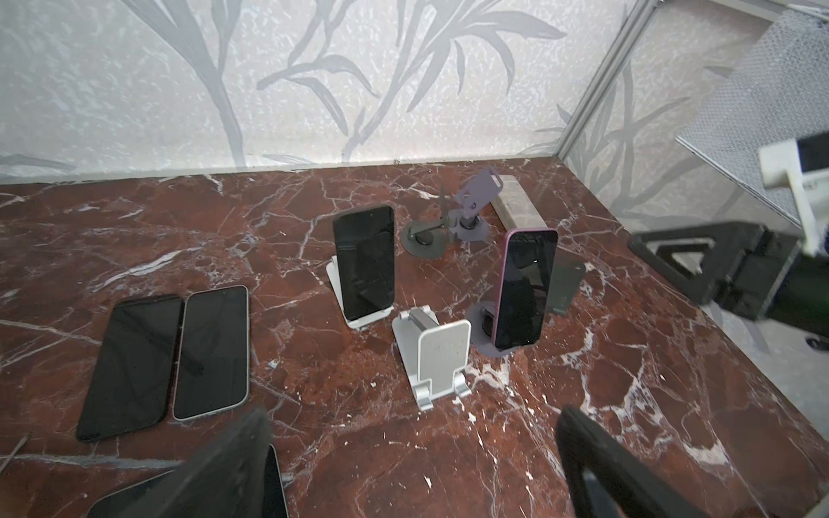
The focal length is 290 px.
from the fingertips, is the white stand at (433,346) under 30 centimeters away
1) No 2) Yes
2)
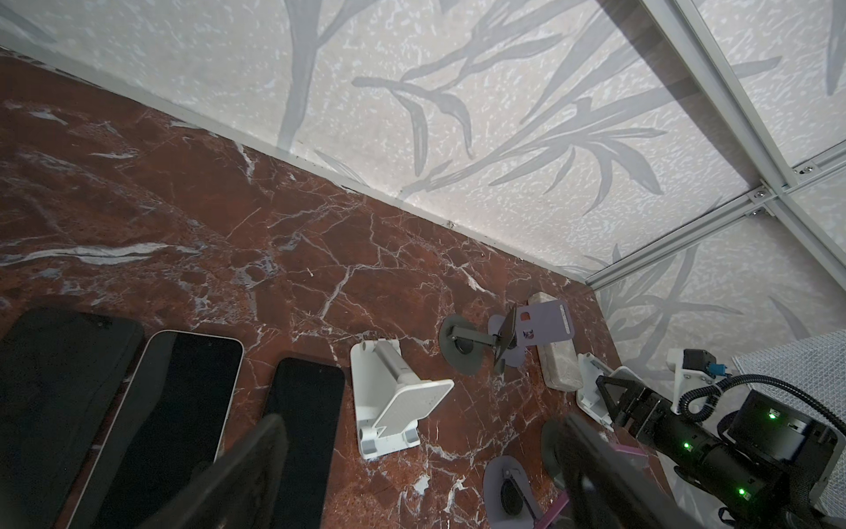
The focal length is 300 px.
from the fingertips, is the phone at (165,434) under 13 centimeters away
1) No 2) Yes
1)
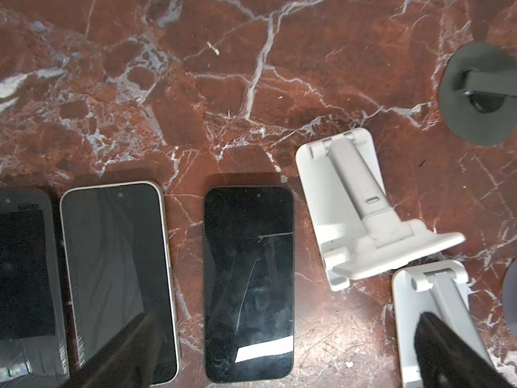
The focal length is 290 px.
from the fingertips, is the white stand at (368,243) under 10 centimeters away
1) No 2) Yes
2)
